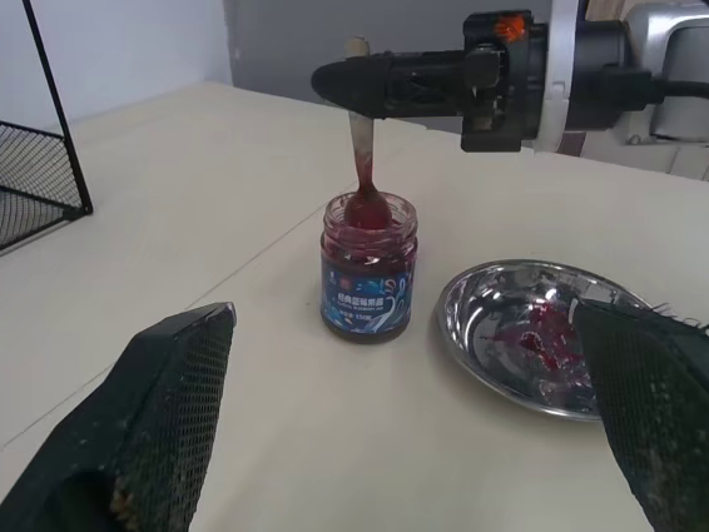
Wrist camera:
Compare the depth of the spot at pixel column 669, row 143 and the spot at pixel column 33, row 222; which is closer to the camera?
spot at pixel column 669, row 143
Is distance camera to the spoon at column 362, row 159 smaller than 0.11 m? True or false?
False.
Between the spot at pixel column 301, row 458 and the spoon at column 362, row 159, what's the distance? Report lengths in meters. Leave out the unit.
0.156
